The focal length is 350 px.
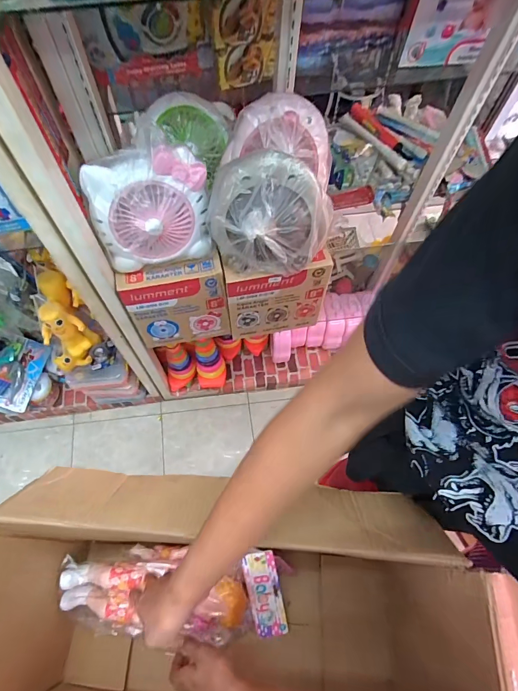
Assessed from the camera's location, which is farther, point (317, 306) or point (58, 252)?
point (317, 306)

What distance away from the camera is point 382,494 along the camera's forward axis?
1.698ft

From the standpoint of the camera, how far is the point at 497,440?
1.027ft

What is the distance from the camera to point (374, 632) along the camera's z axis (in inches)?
23.82

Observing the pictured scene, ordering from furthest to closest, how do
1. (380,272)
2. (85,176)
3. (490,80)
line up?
(380,272)
(490,80)
(85,176)

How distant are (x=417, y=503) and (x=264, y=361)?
1.109 m

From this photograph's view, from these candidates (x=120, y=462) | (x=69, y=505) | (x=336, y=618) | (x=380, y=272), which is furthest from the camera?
(x=380, y=272)

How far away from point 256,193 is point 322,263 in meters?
0.263

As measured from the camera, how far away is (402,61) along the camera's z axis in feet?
3.282

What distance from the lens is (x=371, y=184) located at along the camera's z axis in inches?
48.50

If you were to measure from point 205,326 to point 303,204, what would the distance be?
0.454 meters

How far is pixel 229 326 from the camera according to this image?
1.105 m

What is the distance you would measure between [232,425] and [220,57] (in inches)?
45.71

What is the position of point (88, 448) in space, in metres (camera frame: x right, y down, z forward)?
(-0.738, 0.452, 1.416)

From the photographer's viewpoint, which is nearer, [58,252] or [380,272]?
[58,252]

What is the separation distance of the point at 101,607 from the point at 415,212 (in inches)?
53.25

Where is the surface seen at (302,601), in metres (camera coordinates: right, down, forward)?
(0.086, 0.522, 0.644)

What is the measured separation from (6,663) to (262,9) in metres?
1.328

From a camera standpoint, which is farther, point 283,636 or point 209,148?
point 209,148

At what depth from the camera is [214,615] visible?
537mm

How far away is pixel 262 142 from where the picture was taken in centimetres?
87.1

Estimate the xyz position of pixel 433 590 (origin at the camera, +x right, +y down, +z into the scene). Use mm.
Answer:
(257, 367, 485)

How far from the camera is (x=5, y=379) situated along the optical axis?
133.2 cm
